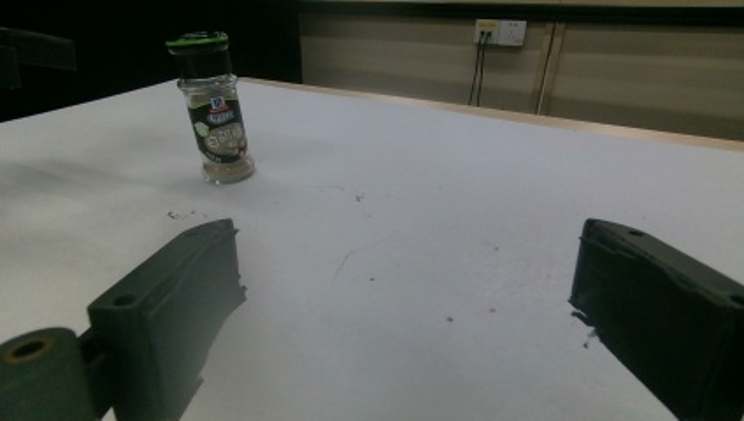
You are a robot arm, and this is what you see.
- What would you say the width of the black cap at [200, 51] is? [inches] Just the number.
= 1.3
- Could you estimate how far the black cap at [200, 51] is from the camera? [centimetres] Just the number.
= 25.7
